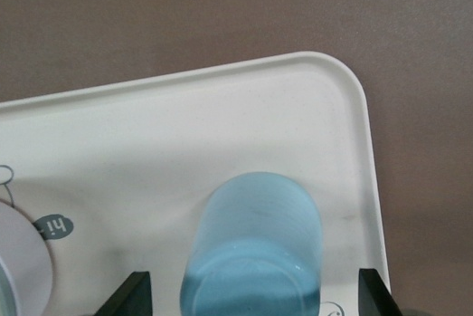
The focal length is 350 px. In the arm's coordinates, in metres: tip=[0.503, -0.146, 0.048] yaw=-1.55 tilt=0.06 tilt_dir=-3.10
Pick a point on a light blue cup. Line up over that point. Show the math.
Light blue cup: at (252, 267)
Spot straight below the gripper: (256, 276)
Offset right in the picture ≈ 0.001 m
Offset up in the picture ≈ 0.023 m
Picture right, in the arm's axes = (cos(yaw), sin(yaw)) = (cos(-1.55), sin(-1.55)) = (0.021, -1.000)
Picture up, in the arm's axes = (-sin(yaw), cos(yaw)) = (1.000, 0.021)
Move = offset right × picture right + offset up × picture up = 0.001 × (0.021, -1.000) + 0.023 × (1.000, 0.021) = (0.023, -0.001) m
Goal = tip + move = (0.503, -0.146) + (0.023, -0.001) = (0.526, -0.147) m
Length of the move = √(0.023² + (-0.001)²) = 0.023 m
Lined up already (within 0.02 m)? 0.023 ≥ 0.02, so no
